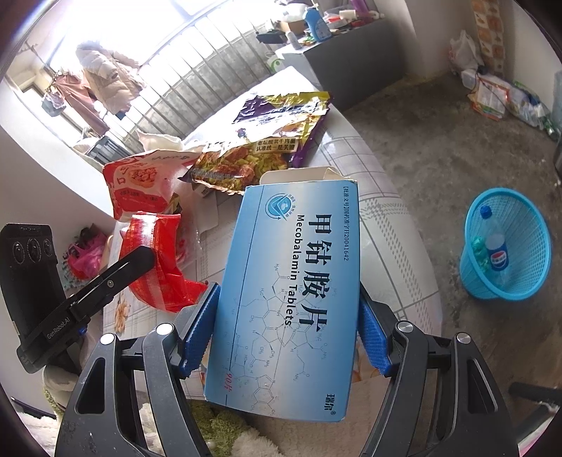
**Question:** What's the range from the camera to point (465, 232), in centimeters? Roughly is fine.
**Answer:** The distance from the camera to point (465, 232) is 33 cm.

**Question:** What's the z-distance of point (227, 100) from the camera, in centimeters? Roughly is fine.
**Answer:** The distance between the lens and point (227, 100) is 197 cm.

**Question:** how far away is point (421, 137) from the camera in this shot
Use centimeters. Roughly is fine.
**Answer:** The estimated depth of point (421, 137) from the camera is 71 cm.

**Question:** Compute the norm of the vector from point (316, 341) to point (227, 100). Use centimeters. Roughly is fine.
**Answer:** Measured in 3D, the distance from point (316, 341) to point (227, 100) is 248 cm.

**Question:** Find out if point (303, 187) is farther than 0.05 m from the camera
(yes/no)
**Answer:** Yes

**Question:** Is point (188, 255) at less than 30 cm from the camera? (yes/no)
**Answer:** Yes

